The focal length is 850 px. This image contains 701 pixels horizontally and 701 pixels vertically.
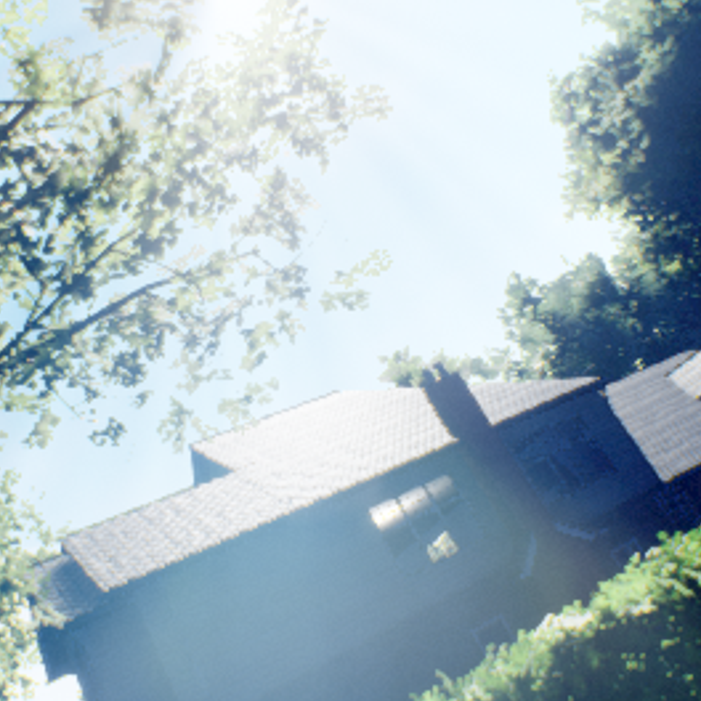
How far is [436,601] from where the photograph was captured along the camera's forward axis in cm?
2120

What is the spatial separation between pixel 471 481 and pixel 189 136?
54.7ft

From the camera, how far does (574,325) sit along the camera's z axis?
76184 mm

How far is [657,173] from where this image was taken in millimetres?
54779

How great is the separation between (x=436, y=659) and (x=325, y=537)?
12.6 ft

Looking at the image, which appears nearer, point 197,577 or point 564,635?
point 564,635

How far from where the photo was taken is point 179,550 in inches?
773

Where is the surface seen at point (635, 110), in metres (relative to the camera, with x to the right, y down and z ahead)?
(15.95, -13.62, 49.10)

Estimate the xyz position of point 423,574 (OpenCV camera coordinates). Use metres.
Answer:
(1.74, 5.59, 21.45)

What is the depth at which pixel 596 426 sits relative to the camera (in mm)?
25847

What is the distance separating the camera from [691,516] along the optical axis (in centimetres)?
2525

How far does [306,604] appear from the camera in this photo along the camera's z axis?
20.0 meters

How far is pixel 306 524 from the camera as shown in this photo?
21072 millimetres

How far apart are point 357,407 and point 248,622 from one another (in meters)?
9.62

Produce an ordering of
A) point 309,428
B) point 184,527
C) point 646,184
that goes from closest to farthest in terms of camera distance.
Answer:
point 184,527
point 309,428
point 646,184

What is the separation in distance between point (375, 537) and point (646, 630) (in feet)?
35.8

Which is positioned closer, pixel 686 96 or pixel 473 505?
pixel 473 505

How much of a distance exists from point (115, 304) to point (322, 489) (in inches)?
455

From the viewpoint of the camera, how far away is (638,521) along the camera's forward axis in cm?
2455

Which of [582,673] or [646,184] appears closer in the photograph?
[582,673]

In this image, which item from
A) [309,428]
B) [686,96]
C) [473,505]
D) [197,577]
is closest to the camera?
[197,577]

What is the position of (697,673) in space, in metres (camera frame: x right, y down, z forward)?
(4.35, 4.09, 11.17)

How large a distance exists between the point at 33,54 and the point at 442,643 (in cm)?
1696
